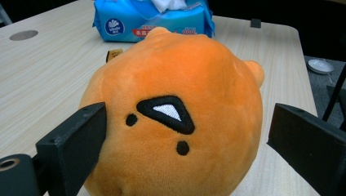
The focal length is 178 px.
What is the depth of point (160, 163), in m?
0.08
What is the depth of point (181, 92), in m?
0.08
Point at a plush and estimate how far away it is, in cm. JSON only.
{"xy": [184, 82], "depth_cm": 7.9}
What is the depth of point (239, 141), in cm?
8.6
